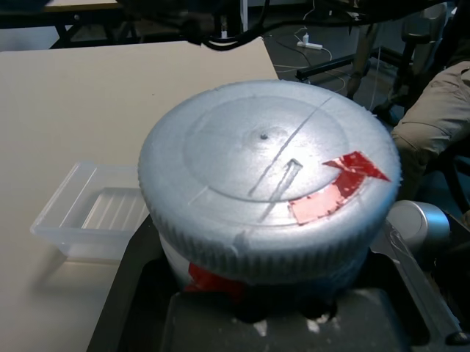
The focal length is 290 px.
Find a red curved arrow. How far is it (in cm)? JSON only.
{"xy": [322, 203], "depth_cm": 5.9}
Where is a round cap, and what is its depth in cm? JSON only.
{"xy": [269, 177], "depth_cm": 6.3}
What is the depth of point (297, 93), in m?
0.08
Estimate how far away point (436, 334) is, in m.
0.06
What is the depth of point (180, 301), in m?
0.07
